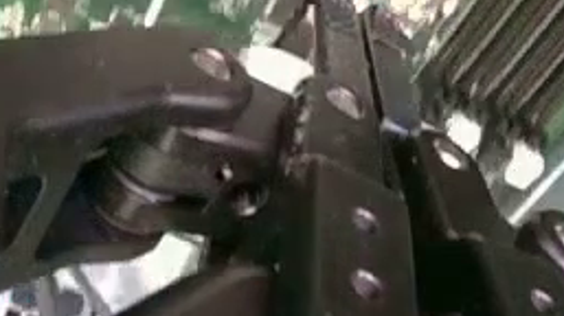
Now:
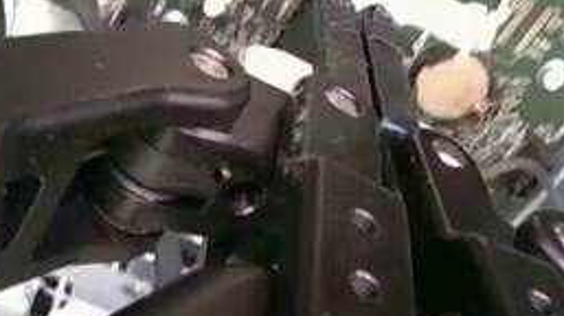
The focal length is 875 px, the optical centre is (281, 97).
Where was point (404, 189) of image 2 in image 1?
on the gripper
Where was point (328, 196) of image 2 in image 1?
on the gripper
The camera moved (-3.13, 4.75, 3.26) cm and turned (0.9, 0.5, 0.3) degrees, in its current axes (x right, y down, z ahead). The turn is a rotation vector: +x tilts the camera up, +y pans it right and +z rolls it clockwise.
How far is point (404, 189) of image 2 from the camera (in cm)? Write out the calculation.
In image 1: it moves with the camera, so can't triangulate
Estimated depth: about 12.0 cm
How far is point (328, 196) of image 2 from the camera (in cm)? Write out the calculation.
In image 1: it moves with the camera, so can't triangulate
Estimated depth: about 9.3 cm
